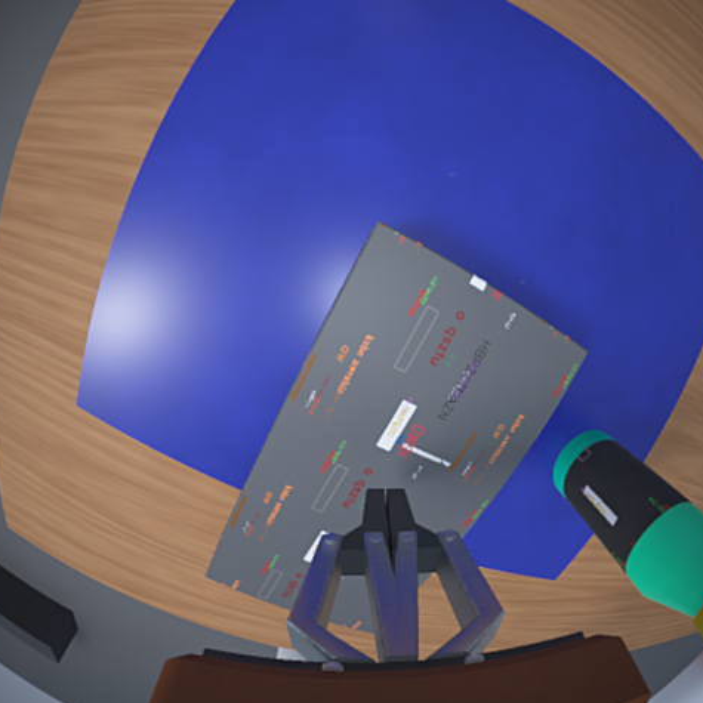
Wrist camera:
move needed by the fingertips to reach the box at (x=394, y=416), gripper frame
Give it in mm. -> 5 to the right, 29 up, 24 forward
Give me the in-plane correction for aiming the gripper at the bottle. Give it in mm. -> 126 to the right, 12 down
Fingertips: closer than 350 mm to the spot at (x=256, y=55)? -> Yep
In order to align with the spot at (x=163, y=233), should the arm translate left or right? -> left
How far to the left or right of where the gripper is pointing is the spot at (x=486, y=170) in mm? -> 55 to the right
